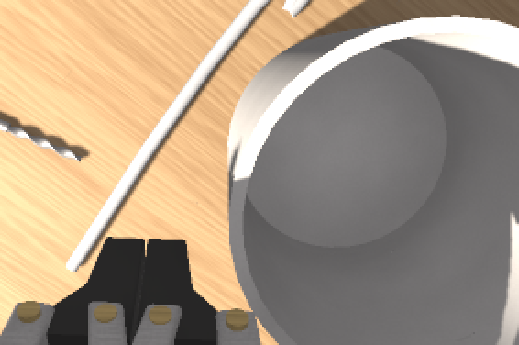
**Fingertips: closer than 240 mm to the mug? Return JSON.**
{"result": true}

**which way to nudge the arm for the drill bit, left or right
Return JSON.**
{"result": "left"}

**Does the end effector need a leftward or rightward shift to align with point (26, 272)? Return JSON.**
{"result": "left"}

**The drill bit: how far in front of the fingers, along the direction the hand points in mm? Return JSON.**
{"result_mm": 84}

